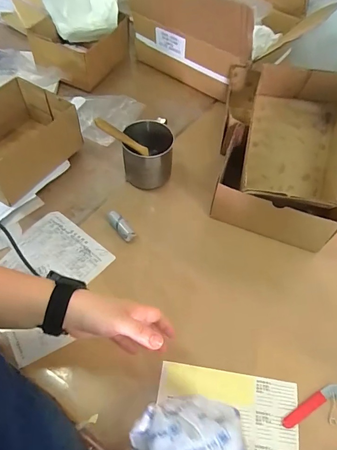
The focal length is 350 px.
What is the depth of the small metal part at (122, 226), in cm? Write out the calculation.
Opposite edges: (108, 212), (133, 241)
Physical span ≈ 6.3 cm
Span in the image = √((133 - 108)² + (241 - 212)²) = 38 px
Distance from the camera = focal length × physical span / span in the image = 350 × 6.3 / 38 = 58.0 cm
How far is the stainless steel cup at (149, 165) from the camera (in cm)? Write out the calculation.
Opposite edges: (147, 119), (147, 190)
Physical span ≈ 12.9 cm
Span in the image = 190 - 119 = 71 px
Distance from the camera = focal length × physical span / span in the image = 350 × 12.9 / 71 = 63.6 cm
